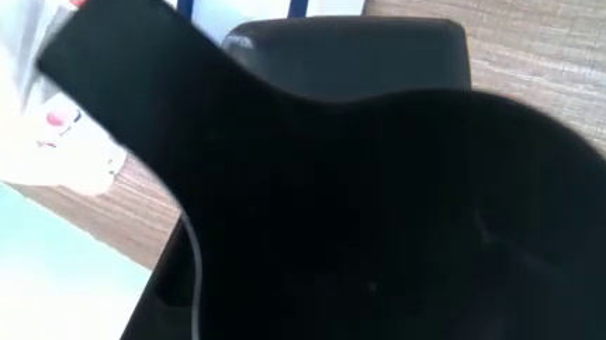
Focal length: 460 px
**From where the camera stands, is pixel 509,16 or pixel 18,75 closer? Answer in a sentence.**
Between pixel 18,75 and pixel 509,16, the nearer to the camera turns out to be pixel 509,16.

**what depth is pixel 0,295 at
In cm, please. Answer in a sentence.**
Pixel 0,295 has a depth from the camera of 141 centimetres.

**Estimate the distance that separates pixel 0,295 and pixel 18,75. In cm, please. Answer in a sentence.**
The actual distance between pixel 0,295 and pixel 18,75 is close to 134 centimetres.

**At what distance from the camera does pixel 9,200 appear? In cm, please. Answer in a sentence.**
Relative to the camera, pixel 9,200 sits at a depth of 145 centimetres.

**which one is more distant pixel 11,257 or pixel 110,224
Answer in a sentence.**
Comparing pixel 110,224 and pixel 11,257, the more distant object is pixel 11,257.

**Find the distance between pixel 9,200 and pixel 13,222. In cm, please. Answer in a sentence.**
In the real scene, pixel 9,200 and pixel 13,222 are separated by 8 centimetres, point to point.

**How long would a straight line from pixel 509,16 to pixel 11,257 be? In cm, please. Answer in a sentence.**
Between pixel 509,16 and pixel 11,257, the distance is 161 centimetres.

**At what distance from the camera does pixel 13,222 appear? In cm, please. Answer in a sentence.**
In camera coordinates, pixel 13,222 has a depth of 143 centimetres.

